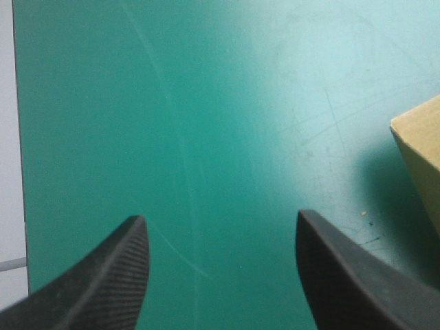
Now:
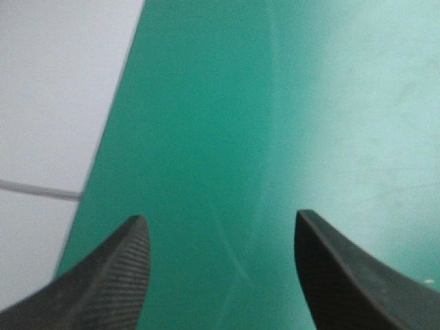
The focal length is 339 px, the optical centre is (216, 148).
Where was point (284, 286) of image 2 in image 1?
[236, 265]
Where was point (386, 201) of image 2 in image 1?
[295, 155]
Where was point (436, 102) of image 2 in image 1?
[306, 51]
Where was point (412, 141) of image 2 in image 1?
[298, 94]
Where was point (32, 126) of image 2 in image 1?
out of view
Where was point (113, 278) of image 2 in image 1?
on the gripper
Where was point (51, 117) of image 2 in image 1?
out of view
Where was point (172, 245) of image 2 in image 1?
hidden
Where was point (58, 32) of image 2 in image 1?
out of view
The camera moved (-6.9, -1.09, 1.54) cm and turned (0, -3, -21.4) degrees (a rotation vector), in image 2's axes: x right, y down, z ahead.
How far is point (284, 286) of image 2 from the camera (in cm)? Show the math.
Same point in image 1: (236, 265)
Lens distortion: small
Corrected for the turn = (236, 265) rotated by (0, 3, 21.4) degrees = (209, 268)
Parallax in x = 209 - 284 = -75 px
Pixels from centre = 209 - 216 = -7 px
Depth = (focal length * move right - pixels from centre * move ahead) / parallax = (339 * (-6.9) - (-7) * 1.54) / (-75) = (-2339.1 - (-10.78)) / (-75) = -2328.32 / (-75) = 31.0 cm
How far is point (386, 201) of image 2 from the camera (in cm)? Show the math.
Same point in image 1: (295, 155)
Lens distortion: small
Corrected for the turn = (295, 155) rotated by (0, 3, 21.4) degrees = (305, 187)
Parallax in x = 305 - 386 = -81 px
Pixels from centre = 305 - 216 = 89 px
Depth = (focal length * move right - pixels from centre * move ahead) / parallax = (339 * (-6.9) - 89 * 1.54) / (-81) = (-2339.1 - 137.06) / (-81) = -2476.16 / (-81) = 30.6 cm
